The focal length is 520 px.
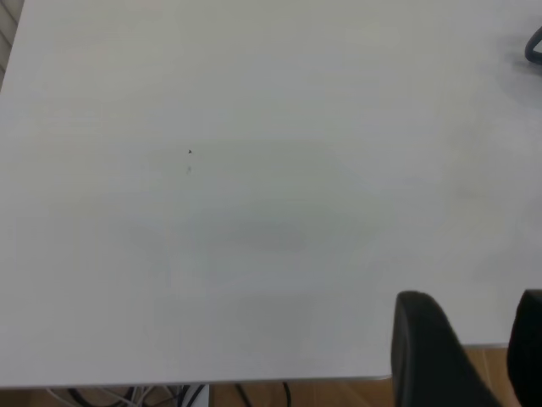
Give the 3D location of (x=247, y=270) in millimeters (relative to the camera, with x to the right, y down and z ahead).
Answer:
(-28, 58, 497)

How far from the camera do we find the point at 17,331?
18.72 inches

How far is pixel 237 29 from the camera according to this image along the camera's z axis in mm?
632

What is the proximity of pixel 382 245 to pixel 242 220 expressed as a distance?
14.0 cm

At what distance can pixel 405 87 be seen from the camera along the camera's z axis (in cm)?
58.9

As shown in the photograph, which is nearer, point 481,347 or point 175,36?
point 481,347

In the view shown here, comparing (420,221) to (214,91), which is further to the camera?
(214,91)

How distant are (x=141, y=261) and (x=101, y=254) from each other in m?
0.041

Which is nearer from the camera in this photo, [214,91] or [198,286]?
[198,286]

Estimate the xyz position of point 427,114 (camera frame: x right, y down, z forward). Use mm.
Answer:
(165, -104, 572)

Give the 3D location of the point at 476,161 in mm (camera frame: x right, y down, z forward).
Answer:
(208, -50, 545)

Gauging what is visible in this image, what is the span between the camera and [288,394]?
1358 mm

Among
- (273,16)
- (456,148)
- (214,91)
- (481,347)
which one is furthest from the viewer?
(273,16)

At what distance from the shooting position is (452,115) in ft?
1.872

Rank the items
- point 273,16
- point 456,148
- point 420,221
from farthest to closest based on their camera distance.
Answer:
point 273,16, point 456,148, point 420,221

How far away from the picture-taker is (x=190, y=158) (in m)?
0.553

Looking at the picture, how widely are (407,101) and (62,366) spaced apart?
440 millimetres

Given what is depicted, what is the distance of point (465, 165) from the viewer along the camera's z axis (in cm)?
54.2

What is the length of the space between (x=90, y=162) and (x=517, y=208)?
44.0 centimetres

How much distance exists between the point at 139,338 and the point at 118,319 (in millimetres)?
27

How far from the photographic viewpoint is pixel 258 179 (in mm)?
541

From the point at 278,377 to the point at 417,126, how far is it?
0.302m

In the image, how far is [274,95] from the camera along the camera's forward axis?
58.8 cm
